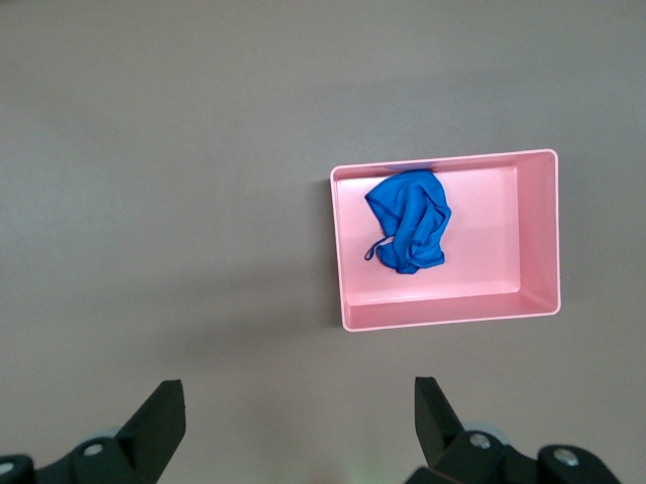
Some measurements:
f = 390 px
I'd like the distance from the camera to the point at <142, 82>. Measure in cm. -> 63.0 cm
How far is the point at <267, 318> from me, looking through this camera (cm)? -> 67.4 cm
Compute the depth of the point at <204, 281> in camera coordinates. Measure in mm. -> 667 mm
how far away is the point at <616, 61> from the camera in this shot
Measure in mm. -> 620 mm
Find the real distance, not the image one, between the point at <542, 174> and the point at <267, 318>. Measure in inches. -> 19.3 in
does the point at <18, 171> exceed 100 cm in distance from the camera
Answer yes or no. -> no
